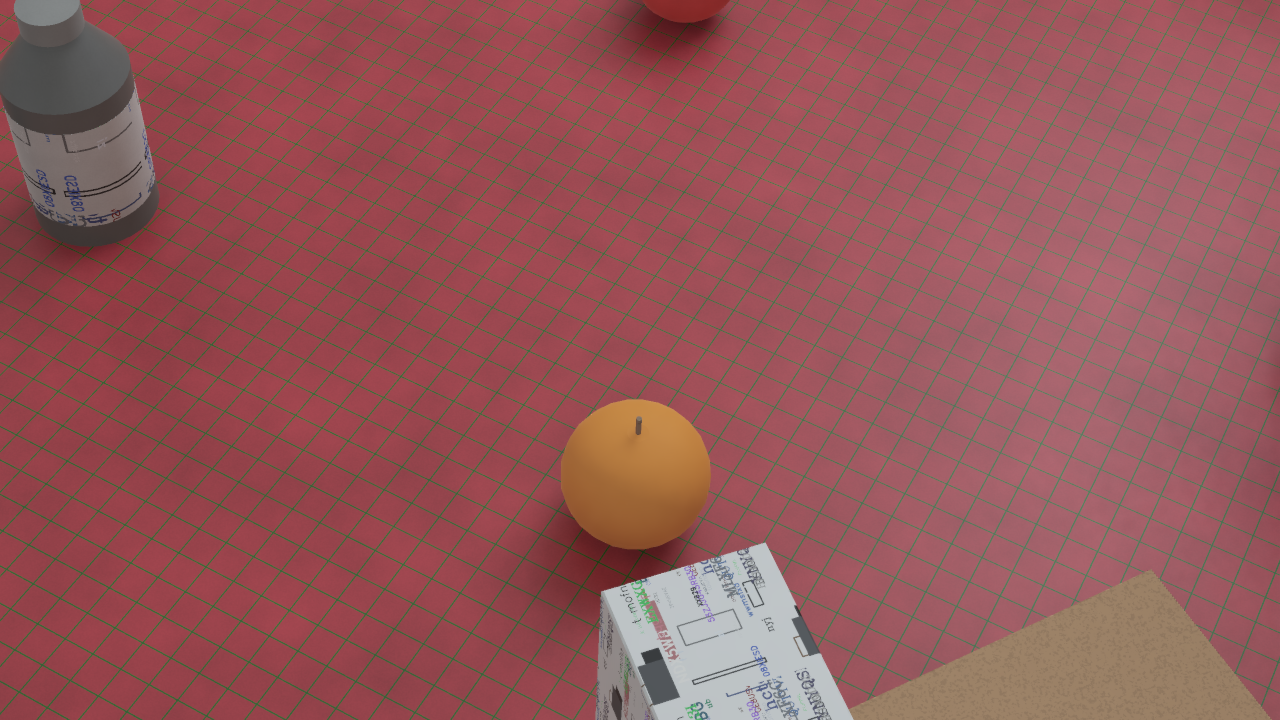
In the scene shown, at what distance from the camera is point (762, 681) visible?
2.125 ft

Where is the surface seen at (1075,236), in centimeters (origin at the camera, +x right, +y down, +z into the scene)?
(22.9, -6.5, 101.3)

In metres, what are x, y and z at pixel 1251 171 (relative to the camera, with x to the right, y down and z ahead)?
(0.333, -0.103, 1.049)

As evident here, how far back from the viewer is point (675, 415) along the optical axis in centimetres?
85.8

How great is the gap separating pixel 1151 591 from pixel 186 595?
0.423 metres

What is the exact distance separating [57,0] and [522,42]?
281 mm

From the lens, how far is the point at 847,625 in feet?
2.811

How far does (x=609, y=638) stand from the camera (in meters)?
0.675

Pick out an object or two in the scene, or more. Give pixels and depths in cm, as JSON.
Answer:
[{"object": "bottle", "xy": [77, 126], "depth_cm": 91.8}]

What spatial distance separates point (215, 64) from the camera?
1.070 metres

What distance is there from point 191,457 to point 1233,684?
1.564ft

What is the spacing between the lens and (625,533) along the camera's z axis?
0.843 meters

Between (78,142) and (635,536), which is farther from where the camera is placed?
(78,142)

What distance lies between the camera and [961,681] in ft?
2.636

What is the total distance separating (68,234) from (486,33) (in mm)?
265

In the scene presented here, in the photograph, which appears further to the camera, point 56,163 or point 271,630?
point 56,163

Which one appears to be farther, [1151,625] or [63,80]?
[63,80]

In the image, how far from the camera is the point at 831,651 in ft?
2.782
